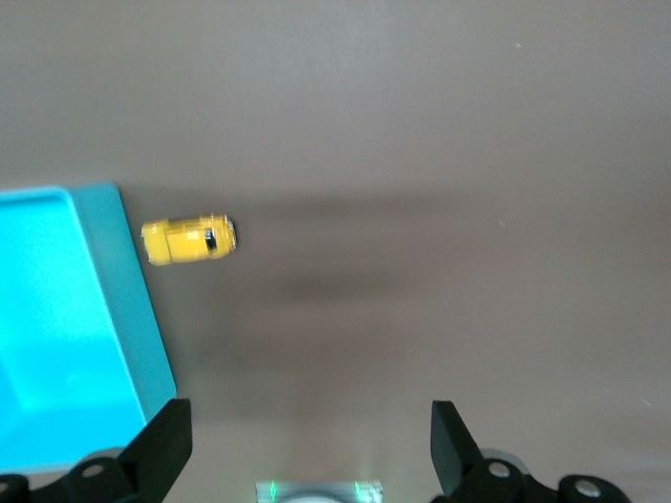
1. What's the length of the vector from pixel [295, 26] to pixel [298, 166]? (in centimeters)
14.2 cm.
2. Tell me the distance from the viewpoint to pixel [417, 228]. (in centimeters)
49.2 cm.
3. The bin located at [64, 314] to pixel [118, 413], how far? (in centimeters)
15.1 cm.
